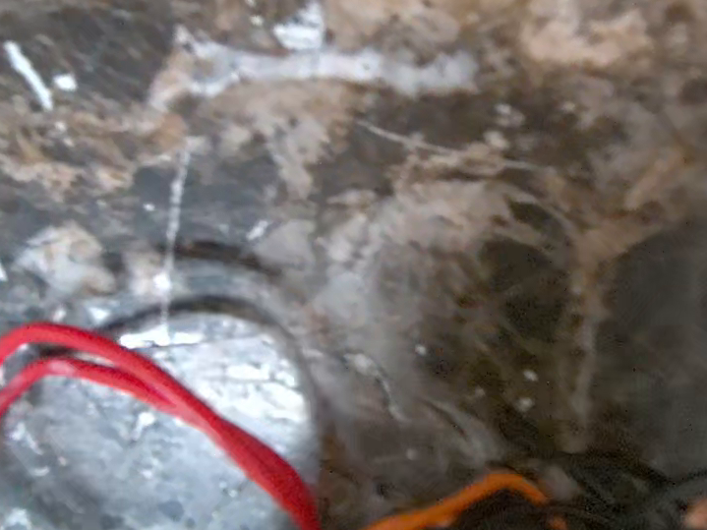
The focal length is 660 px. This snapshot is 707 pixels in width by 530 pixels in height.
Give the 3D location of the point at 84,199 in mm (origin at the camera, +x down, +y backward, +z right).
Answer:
(-9, -101, -40)

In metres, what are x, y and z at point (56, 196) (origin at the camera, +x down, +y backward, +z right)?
(-0.010, -0.102, -0.045)

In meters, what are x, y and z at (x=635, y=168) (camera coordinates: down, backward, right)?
(-0.012, -0.085, 0.037)

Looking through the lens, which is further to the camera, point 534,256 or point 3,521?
point 3,521

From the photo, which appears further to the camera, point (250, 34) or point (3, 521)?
point (3, 521)

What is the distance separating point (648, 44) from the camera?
81 millimetres

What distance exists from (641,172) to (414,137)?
30mm

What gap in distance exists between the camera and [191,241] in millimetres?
100

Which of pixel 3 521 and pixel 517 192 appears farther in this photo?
pixel 3 521

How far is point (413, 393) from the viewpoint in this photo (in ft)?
0.323

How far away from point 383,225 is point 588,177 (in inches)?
1.12

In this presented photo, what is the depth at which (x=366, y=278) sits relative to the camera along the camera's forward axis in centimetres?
9.6

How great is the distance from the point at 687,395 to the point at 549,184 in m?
0.034

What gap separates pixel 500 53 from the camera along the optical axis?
8.5 centimetres

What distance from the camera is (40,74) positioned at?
9.8cm

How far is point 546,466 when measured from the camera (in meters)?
0.097

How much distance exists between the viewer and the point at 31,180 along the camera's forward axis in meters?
0.102

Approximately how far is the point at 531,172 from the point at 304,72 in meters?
0.034

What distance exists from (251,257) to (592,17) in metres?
0.056

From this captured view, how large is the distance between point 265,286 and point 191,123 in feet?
0.081

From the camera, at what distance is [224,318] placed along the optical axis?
0.333ft
